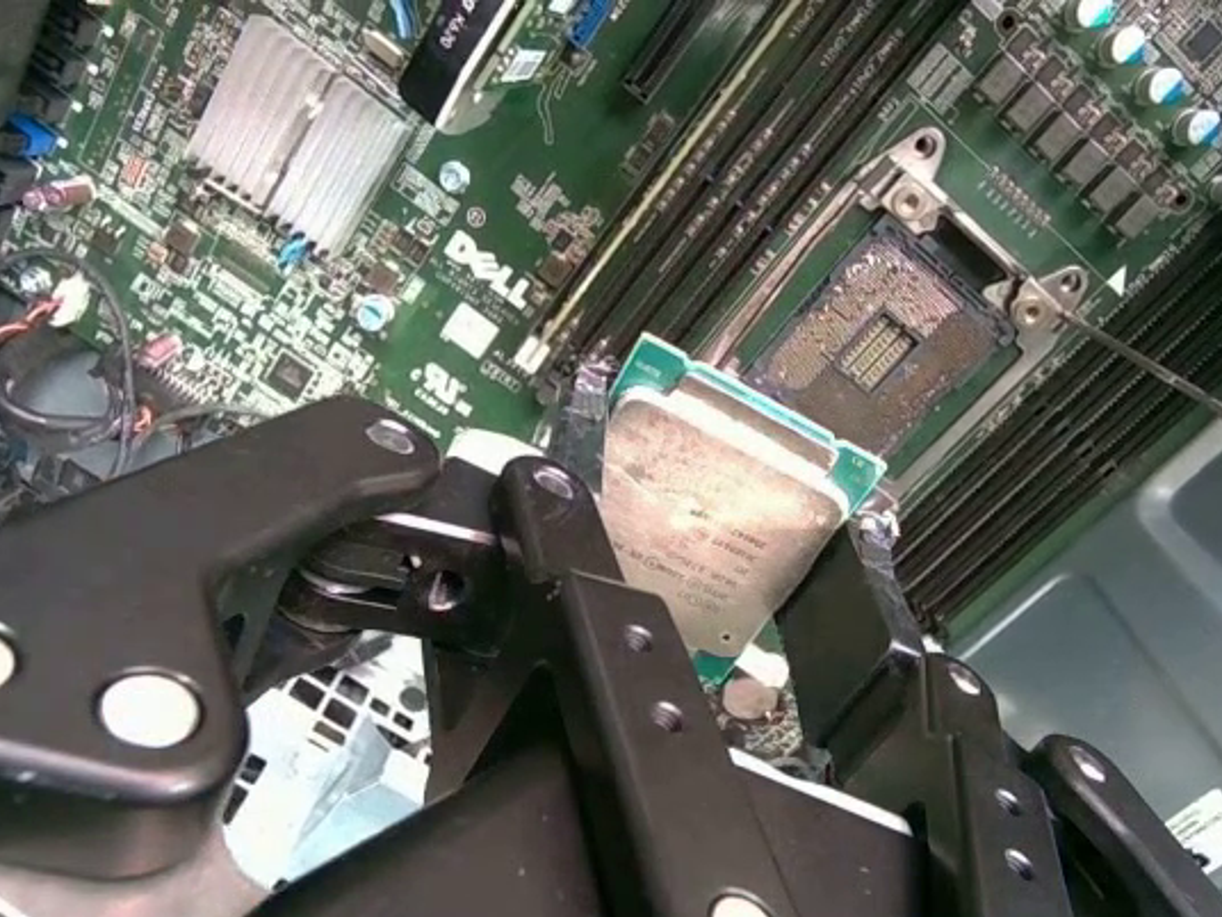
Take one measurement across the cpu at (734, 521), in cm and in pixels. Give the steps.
Physical span ≈ 4.3 cm
Edge pixels: (607, 416), (804, 578)
Apparent span = sqrt((804 - 607)^2 + (578 - 416)^2) = 255 px
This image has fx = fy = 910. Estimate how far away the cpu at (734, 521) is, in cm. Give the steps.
Distance = focal length * physical span / apparent span = 910 * 4.3 / 255 = 15.3 cm
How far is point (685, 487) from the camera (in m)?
0.14
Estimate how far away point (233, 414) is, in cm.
27.7
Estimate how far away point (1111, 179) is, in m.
0.23
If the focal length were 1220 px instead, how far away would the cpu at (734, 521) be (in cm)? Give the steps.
Distance = focal length * physical span / apparent span = 1220 * 4.3 / 255 = 20.6 cm
